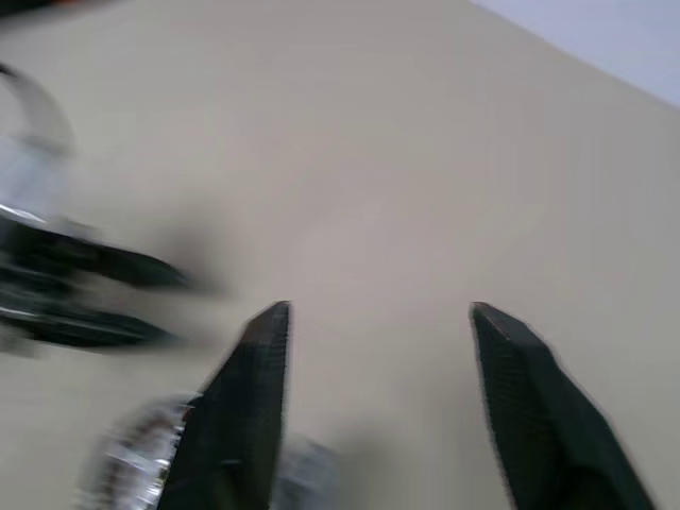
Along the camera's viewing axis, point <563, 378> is 71 millimetres out.
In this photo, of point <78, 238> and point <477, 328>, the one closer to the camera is point <477, 328>.
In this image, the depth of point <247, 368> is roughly 74 millimetres.
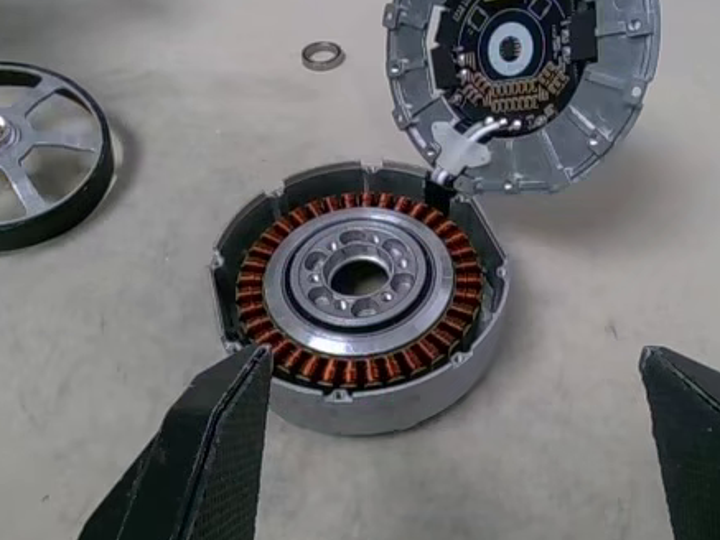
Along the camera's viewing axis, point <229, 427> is 81 millimetres out.
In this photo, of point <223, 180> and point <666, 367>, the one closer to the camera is point <666, 367>.
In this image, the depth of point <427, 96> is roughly 199 millimetres.
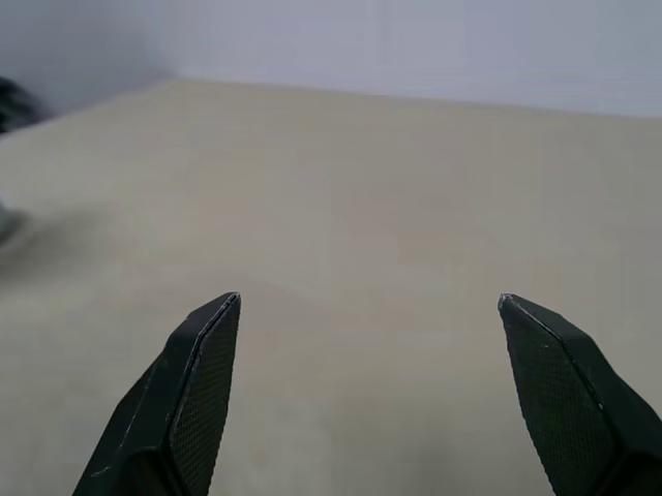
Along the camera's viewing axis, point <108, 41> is 864 millimetres out.
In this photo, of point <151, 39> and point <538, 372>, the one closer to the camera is point <538, 372>.
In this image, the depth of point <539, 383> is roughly 83 millimetres.
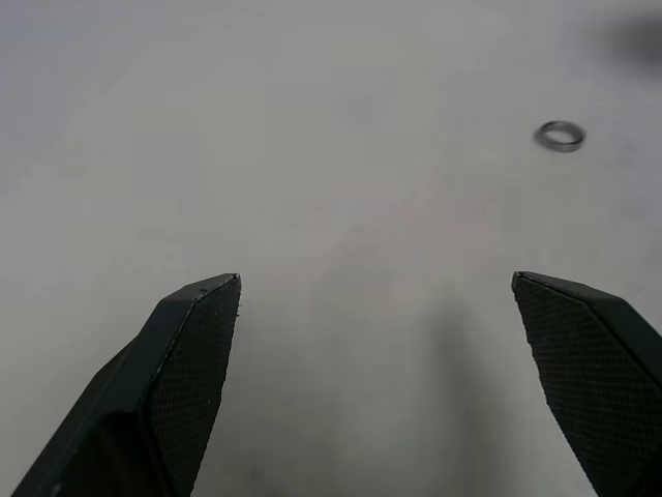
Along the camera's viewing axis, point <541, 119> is 191 millimetres out.
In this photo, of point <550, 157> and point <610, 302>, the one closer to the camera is point <610, 302>.
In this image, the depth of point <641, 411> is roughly 60 millimetres.
